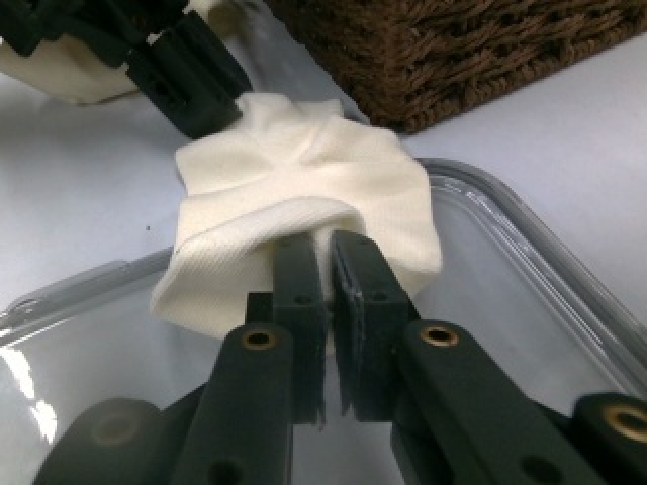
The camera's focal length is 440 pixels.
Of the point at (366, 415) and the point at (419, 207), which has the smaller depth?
The point at (366, 415) is closest.
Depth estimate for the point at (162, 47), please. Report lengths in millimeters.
Maybe 151 mm.
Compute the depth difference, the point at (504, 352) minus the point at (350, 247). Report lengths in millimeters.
Estimated 29 mm.
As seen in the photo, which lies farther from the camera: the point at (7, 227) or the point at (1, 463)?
The point at (7, 227).
